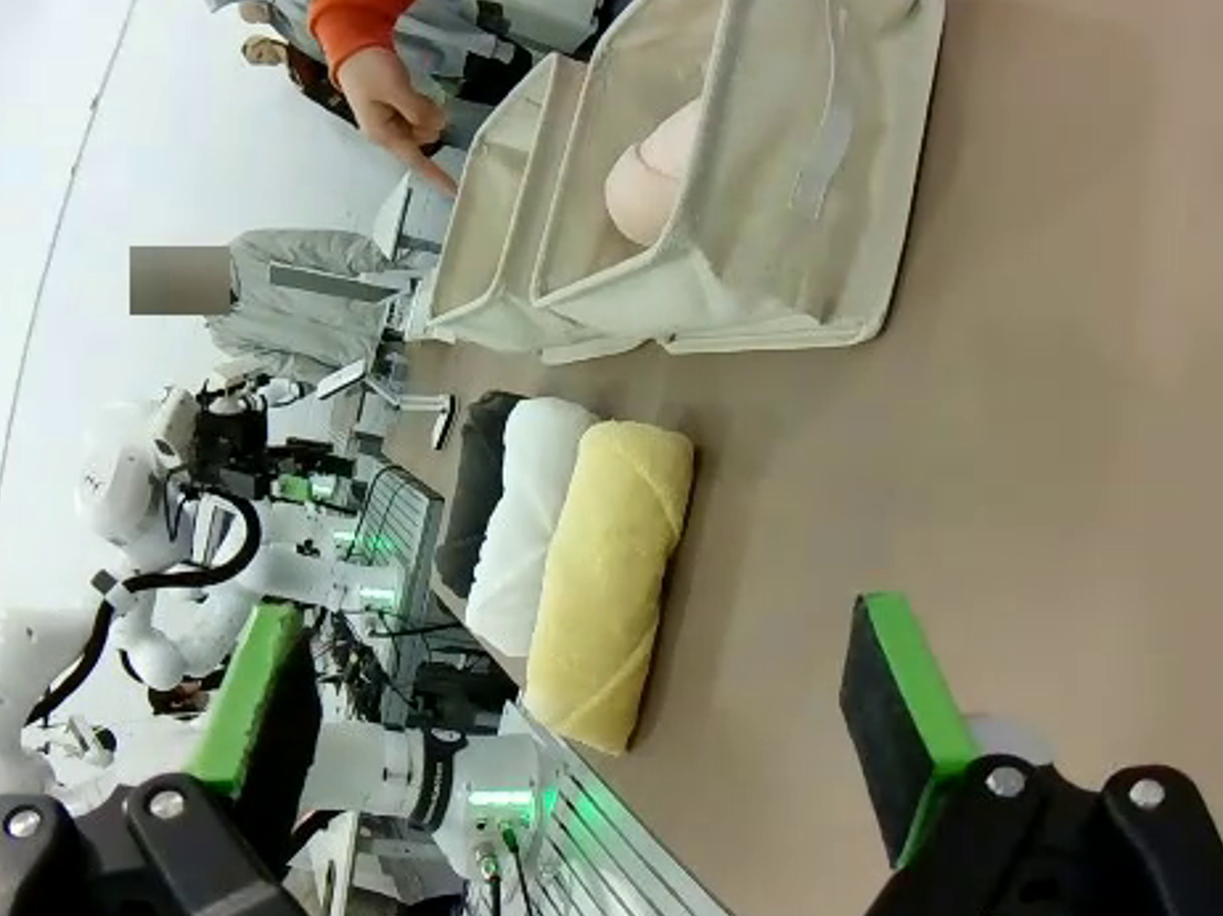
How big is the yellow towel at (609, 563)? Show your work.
Actual size: about 21.1 cm
Edge pixels: (568, 737), (642, 425)
Size in pixels = sqrt((642 - 568)^2 + (737 - 425)^2) = 321 px
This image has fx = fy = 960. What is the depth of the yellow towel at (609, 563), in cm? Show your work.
Depth = focal length * actual size / size in pixels = 960 * 21.1 / 321 = 63.1 cm
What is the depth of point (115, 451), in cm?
100.0
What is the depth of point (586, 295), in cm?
59.2
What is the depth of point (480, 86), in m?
2.706
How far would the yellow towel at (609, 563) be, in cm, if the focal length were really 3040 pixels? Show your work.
Depth = focal length * actual size / size in pixels = 3040 * 21.1 / 321 = 199.8 cm
